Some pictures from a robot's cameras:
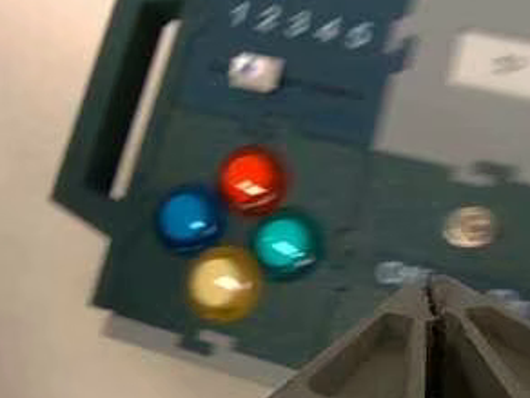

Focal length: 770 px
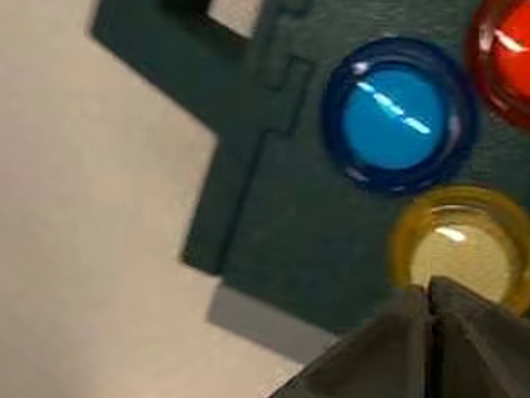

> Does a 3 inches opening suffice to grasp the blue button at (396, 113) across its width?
Yes.
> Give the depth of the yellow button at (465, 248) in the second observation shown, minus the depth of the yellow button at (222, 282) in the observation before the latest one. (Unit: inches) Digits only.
-7.1
